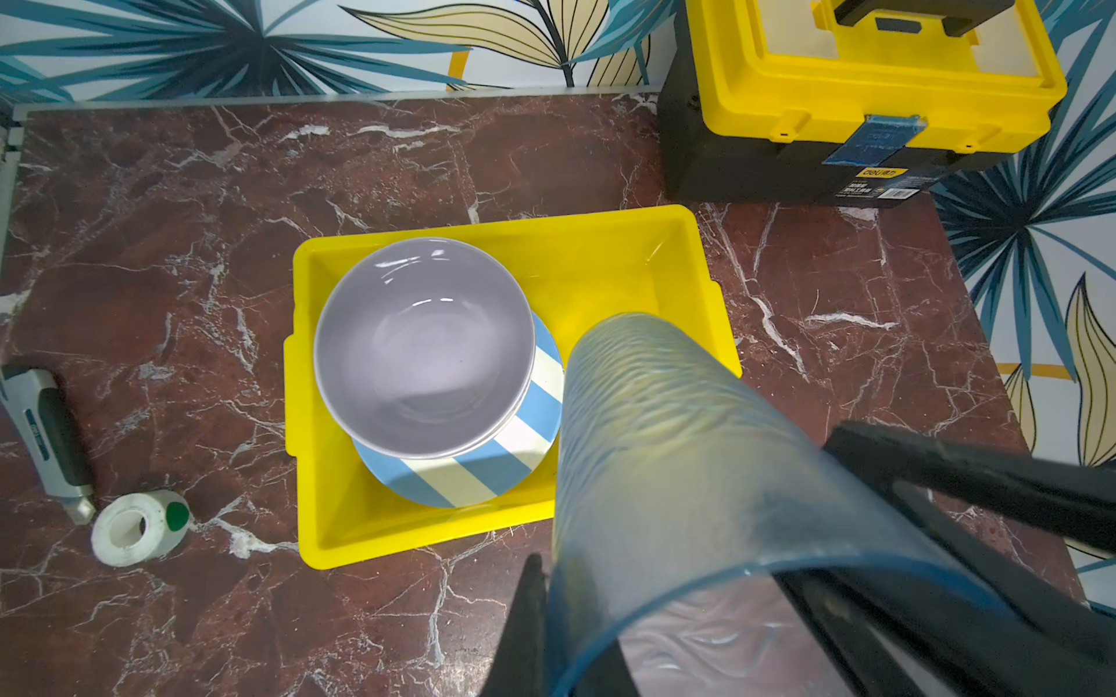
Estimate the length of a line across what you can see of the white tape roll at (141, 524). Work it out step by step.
Actual size ≈ 5.4 cm
Edge pixels: (130, 494), (149, 559)
Apparent size = √((149 - 130)² + (559 - 494)²) = 68 px
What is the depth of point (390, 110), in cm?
48.2
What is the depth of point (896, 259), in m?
0.525
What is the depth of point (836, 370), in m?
0.476
